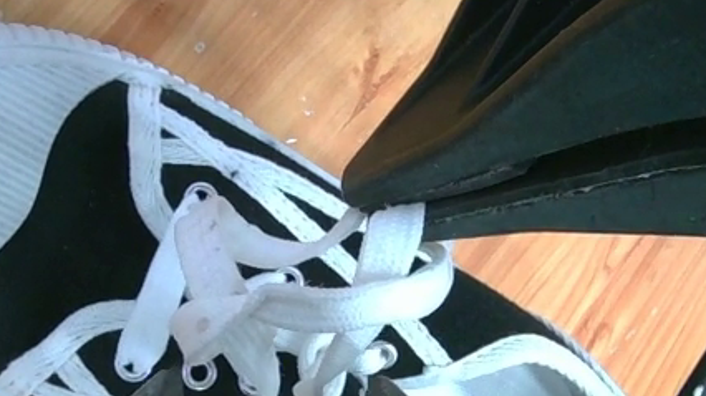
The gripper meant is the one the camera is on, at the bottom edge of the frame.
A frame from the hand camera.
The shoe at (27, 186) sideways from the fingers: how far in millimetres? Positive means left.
+55
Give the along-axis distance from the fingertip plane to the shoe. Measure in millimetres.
42
